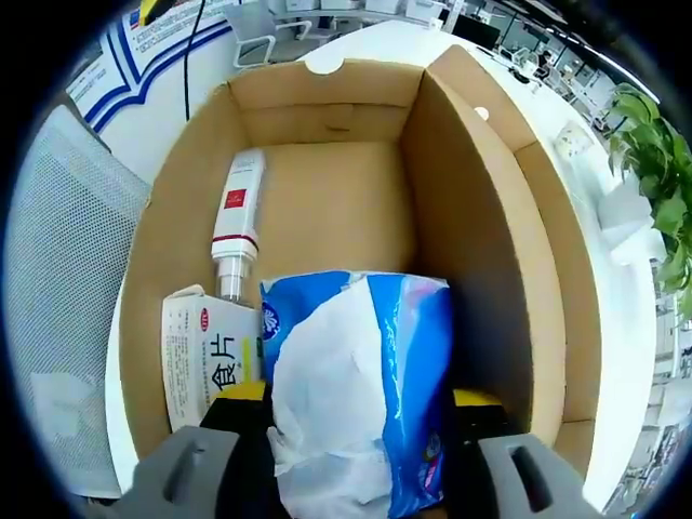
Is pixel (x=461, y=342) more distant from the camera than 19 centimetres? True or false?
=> False.
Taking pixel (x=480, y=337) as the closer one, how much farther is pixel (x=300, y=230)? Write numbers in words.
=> Seven centimetres.
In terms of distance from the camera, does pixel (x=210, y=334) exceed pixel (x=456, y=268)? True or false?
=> False.
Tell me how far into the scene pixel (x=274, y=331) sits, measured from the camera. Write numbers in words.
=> Nine centimetres.
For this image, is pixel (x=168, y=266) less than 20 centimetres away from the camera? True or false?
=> True.
